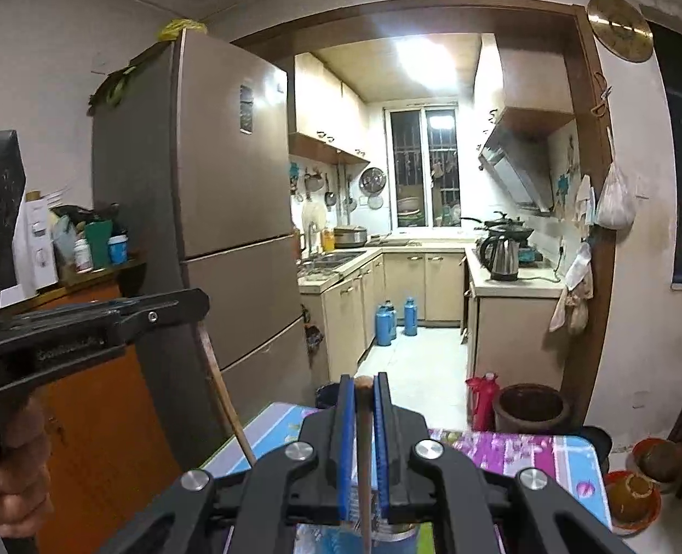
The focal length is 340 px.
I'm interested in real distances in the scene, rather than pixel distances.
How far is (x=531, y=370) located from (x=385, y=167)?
258.5 centimetres

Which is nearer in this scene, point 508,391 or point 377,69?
point 508,391

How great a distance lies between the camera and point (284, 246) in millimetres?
1291

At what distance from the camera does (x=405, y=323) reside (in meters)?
3.121

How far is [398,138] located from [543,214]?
1.908 meters

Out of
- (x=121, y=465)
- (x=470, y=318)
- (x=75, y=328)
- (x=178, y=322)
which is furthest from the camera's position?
(x=470, y=318)

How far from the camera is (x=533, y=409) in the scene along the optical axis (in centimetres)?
141.7

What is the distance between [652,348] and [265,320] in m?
1.700

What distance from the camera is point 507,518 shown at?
5.6 centimetres

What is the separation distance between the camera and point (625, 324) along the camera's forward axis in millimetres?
1045

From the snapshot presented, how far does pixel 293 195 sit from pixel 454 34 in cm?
173.3

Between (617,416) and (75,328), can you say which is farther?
(617,416)

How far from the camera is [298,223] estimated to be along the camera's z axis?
106.09 inches

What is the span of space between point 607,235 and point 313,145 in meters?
1.925

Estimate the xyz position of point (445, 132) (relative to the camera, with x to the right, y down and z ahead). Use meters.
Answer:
(1.078, -1.563, 3.242)

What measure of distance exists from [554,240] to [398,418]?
2.204 m

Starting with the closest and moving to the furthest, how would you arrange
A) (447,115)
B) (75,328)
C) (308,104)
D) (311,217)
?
1. (75,328)
2. (308,104)
3. (311,217)
4. (447,115)

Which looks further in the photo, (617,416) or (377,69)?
(377,69)

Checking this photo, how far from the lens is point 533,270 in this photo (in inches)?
70.53

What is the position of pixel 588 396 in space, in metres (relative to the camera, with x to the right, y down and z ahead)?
(1.148, 0.536, 1.181)

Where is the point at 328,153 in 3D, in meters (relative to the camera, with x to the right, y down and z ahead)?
(-0.110, -1.031, 2.676)

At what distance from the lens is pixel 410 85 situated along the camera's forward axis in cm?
275.5

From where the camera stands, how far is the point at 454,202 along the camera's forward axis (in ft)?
11.173
